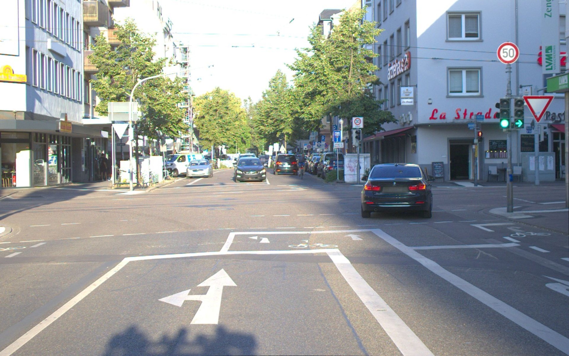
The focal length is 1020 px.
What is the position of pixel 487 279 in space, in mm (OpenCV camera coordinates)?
(2697, 1375, 13360)

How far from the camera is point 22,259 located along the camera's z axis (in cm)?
1628

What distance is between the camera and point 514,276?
1376cm

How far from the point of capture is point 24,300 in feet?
37.2

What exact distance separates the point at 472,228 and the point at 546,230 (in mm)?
1590

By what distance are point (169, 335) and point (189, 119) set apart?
67584mm

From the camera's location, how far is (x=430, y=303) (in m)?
10.9

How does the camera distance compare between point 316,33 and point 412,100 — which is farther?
point 316,33

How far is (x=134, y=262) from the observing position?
15.1m

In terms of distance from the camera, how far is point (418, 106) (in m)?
59.4

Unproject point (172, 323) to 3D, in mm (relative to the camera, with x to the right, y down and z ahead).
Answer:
(-1009, 1358, 9314)

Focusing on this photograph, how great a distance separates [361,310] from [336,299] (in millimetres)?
832

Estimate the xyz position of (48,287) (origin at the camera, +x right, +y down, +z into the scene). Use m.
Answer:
(-2.85, 1.36, 12.36)

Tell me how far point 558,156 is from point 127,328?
50897 mm

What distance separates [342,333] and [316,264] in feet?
18.9

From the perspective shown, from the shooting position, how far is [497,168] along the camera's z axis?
2230 inches

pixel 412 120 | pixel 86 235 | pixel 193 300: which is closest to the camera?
pixel 193 300

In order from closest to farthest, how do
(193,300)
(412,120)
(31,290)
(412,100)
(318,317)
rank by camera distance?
1. (318,317)
2. (193,300)
3. (31,290)
4. (412,100)
5. (412,120)

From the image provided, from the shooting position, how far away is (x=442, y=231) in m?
21.3

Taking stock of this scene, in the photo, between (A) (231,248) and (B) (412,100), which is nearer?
(A) (231,248)

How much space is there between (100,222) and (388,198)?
277 inches

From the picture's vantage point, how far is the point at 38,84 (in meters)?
48.0

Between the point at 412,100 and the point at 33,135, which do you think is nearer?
the point at 33,135
